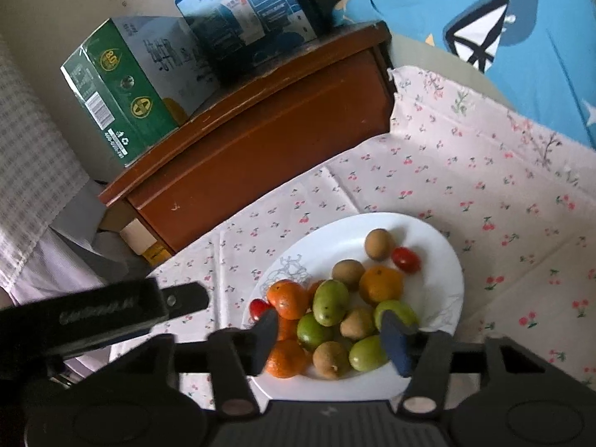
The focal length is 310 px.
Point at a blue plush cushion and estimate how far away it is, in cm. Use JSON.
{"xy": [529, 26], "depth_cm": 13.7}
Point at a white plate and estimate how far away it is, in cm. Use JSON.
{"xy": [435, 293], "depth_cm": 22.3}
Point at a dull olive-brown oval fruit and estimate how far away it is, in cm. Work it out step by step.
Pixel: (379, 244)
Edge pixels: (371, 258), (386, 230)
Size in the image = √((386 - 371)² + (258 - 230)²) = 32 px
Actual size ≈ 2.8 cm
Distance = focal length · actual size / size in the image = 310 · 2.8 / 32 = 27.1 cm
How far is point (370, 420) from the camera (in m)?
0.05
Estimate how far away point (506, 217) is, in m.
0.25
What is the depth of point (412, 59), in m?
0.33
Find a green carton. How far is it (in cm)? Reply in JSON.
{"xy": [139, 75], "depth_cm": 29.9}
